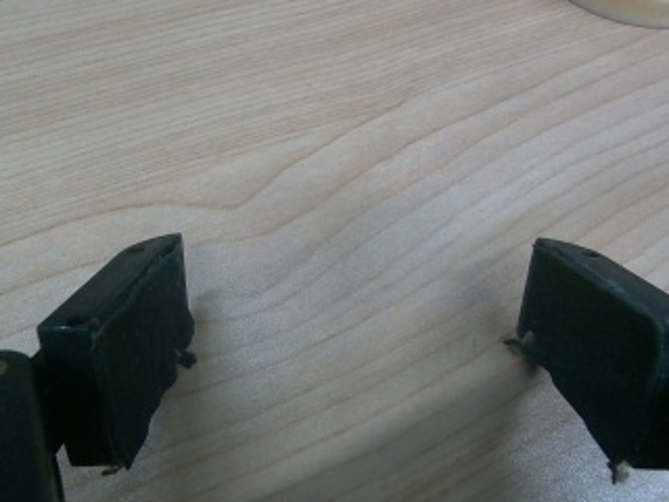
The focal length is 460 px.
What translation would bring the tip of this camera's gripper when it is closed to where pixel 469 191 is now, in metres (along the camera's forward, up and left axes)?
(0.005, 0.023, -0.030)

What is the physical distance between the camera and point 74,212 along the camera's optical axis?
11.2 cm

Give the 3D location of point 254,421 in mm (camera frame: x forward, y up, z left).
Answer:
(90, -34, 16)

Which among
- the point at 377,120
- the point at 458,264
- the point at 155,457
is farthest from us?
the point at 377,120

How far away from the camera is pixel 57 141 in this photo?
4.80 inches

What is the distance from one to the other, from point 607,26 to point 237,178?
5.15 inches

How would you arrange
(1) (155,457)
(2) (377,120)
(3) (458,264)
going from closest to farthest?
1. (1) (155,457)
2. (3) (458,264)
3. (2) (377,120)

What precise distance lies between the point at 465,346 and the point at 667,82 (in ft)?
0.35

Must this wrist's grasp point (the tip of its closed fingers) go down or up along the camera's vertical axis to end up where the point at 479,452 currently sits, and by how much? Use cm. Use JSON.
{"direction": "down", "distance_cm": 3.2}

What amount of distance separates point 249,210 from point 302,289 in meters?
0.03

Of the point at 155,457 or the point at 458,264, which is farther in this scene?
the point at 458,264

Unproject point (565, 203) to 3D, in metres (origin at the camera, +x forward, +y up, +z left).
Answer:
(0.118, 0.012, -0.059)

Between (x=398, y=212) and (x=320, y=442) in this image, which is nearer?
(x=320, y=442)

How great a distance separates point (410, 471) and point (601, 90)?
0.395ft

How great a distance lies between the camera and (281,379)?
0.308 feet

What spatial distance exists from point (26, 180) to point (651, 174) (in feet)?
0.54

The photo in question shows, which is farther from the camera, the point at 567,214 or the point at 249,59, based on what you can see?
the point at 249,59

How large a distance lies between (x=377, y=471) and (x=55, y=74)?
0.14 meters

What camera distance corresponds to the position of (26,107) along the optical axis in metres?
0.13

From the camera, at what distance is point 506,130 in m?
0.13

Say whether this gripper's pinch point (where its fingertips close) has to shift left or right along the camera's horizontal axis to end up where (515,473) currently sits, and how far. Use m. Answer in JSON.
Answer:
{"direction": "right", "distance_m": 0.030}

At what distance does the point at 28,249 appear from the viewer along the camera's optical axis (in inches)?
4.16

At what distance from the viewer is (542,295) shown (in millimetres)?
97

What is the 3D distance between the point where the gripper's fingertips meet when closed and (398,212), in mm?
21

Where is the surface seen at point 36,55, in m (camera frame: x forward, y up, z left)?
(0.137, 0.061, 0.094)

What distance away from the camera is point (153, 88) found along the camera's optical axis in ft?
0.43

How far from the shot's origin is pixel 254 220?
113 millimetres
